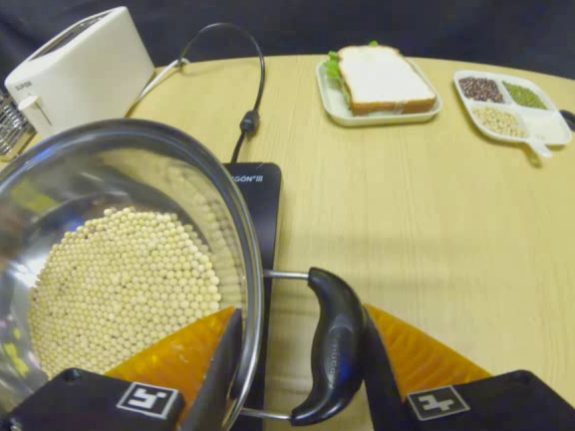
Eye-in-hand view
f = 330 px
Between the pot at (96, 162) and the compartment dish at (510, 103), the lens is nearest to the pot.
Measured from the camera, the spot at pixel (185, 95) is 442 millimeters away.
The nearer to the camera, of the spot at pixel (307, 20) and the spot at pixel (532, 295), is the spot at pixel (532, 295).
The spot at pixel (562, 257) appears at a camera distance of 231 millimeters.
